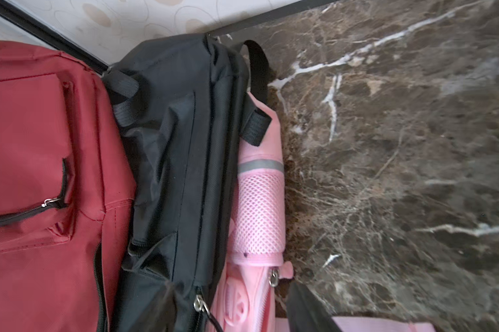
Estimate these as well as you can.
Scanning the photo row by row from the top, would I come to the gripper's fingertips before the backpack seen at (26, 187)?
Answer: No.
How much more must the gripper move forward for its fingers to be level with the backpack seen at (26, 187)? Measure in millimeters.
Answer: The backpack seen at (26, 187): 144 mm.
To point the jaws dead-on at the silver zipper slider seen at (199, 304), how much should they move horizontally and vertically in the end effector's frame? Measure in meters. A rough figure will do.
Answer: Move 0.03 m to the left and 0.08 m down.
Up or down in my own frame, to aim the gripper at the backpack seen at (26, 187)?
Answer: For pointing at the backpack seen at (26, 187), the required vertical shift in the gripper's frame is down.
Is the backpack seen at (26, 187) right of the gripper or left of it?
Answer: Left, I think.
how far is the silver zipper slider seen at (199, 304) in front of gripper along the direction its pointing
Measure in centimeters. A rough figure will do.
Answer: About 5 cm.
